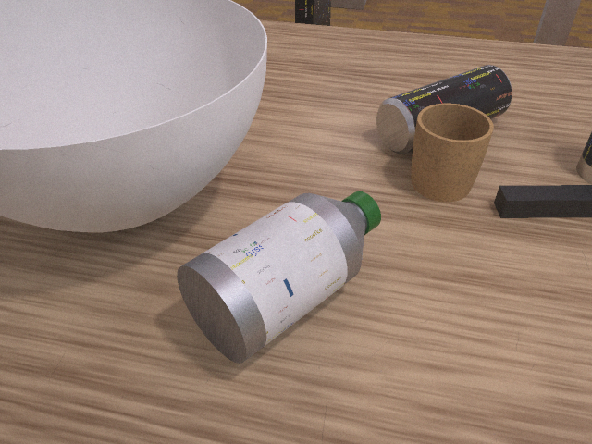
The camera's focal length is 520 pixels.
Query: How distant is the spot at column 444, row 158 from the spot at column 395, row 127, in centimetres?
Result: 7.9
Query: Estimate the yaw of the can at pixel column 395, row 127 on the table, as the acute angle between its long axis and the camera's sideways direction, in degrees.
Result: 32
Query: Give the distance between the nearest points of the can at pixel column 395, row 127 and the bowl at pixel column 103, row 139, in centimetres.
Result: 12.9
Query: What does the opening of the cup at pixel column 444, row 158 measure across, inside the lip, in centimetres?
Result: 5.4
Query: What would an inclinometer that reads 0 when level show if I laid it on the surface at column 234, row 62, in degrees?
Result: 68
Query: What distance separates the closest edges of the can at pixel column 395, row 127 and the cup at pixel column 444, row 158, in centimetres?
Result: 0.7
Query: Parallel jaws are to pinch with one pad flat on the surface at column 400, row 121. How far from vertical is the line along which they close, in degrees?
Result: 89
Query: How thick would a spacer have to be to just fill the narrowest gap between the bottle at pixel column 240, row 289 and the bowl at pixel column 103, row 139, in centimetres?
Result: 4.4
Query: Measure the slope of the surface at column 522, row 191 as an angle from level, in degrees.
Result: 0
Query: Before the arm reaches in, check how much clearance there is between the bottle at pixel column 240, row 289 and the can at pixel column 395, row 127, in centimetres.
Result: 11.2
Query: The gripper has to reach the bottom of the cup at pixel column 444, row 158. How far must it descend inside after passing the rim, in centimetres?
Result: 6.0
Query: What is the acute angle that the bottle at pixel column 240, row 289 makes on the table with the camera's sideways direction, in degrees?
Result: 43
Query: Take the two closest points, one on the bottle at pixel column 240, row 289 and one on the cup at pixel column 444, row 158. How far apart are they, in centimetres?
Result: 7.8
